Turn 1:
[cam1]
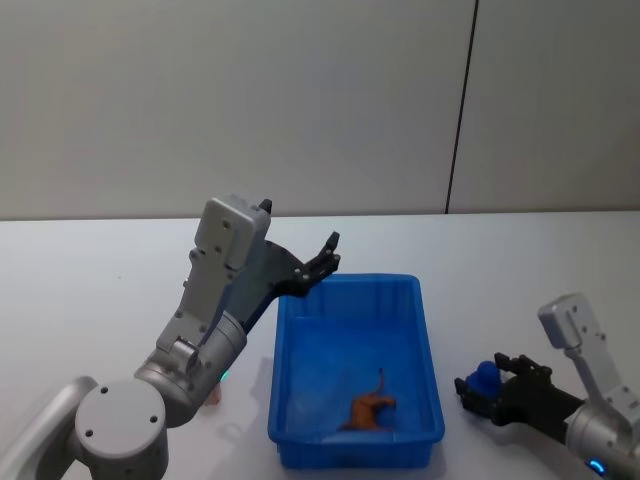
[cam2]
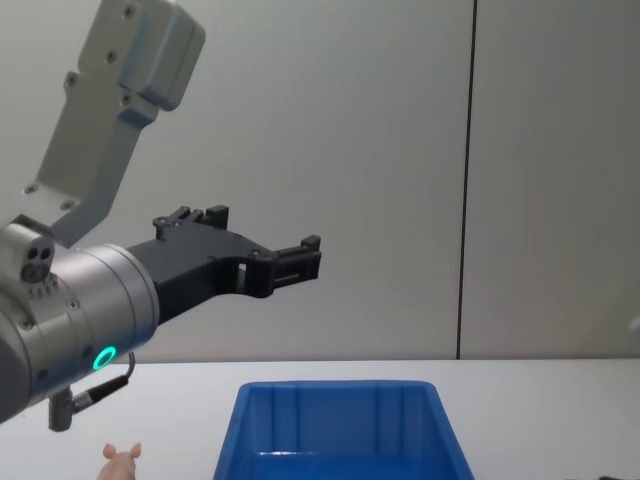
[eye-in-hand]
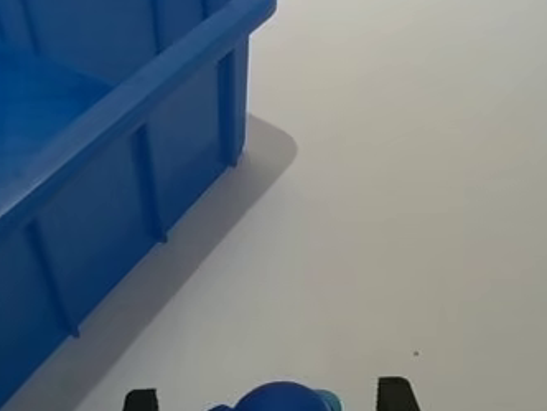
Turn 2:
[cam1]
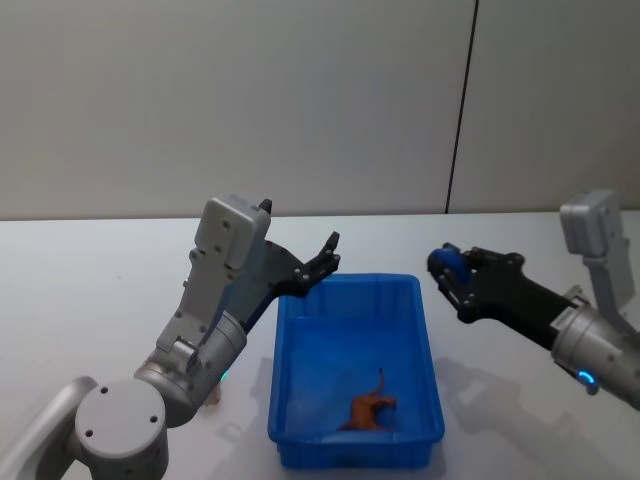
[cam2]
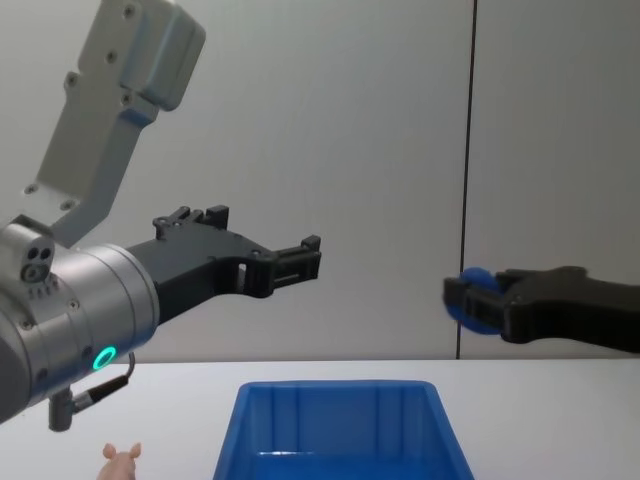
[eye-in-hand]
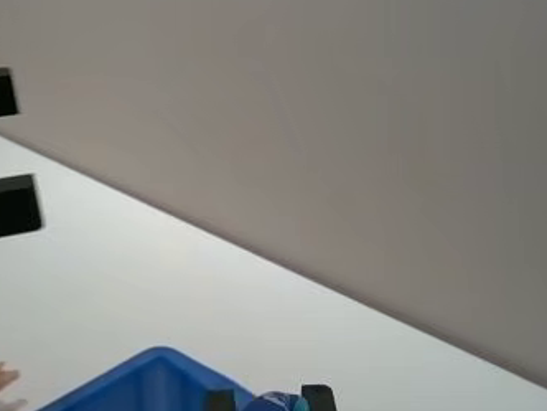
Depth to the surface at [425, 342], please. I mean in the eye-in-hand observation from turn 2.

approx. 52.5 cm

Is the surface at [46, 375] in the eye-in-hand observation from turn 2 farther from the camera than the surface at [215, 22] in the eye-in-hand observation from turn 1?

yes

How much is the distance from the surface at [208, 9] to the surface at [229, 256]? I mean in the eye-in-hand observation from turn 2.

approx. 23.1 cm

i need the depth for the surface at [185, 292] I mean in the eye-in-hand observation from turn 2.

approx. 57.0 cm

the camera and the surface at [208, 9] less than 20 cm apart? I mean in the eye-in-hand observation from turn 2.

no

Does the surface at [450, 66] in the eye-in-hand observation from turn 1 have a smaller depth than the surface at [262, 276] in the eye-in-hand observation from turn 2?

yes

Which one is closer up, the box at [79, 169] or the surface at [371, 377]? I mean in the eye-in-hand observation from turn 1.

the box at [79, 169]

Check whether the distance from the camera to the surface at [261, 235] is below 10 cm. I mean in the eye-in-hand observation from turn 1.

no

